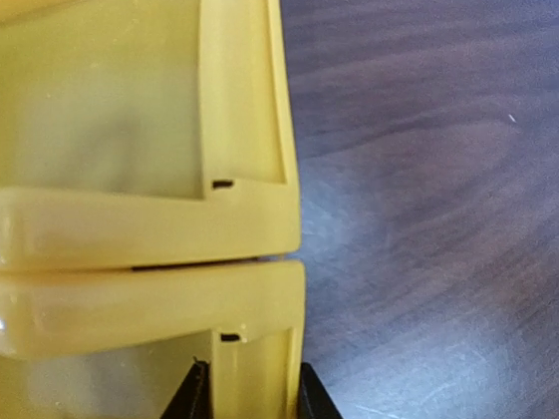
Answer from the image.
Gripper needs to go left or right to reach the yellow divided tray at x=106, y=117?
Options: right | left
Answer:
left
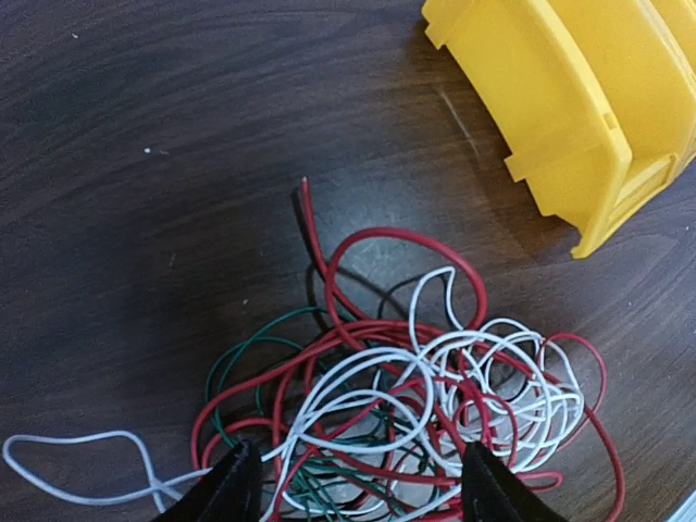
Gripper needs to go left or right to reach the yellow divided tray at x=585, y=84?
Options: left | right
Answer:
right
